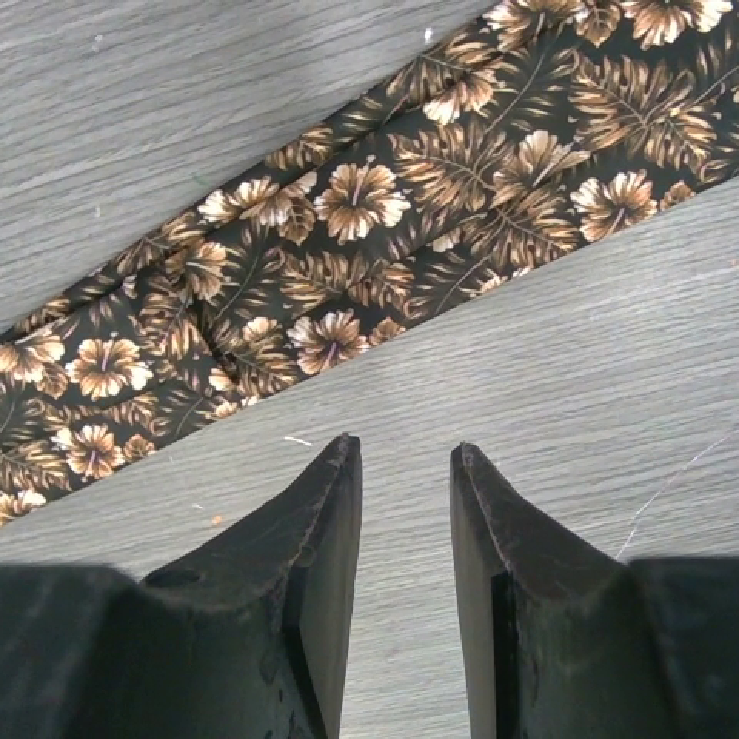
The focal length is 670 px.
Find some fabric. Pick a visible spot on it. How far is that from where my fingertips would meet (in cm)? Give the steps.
Where the fingertips would meet: at (403, 459), depth ~ 14.9 cm
Fabric: at (585, 108), depth ~ 18.5 cm
Ahead = object depth - fingertip depth = 18.5 - 14.9 = 3.6 cm
Right of the fingertips ~ 5.0 cm
Down from the fingertips ~ -9.3 cm
Straight-line distance = sqrt(ahead**2 + right**2 + down**2) = sqrt(3.6**2 + 5.0**2 + (-9.3)**2) = 11.2 cm
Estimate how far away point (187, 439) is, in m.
0.239
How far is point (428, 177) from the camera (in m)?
0.193
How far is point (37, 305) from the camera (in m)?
0.218
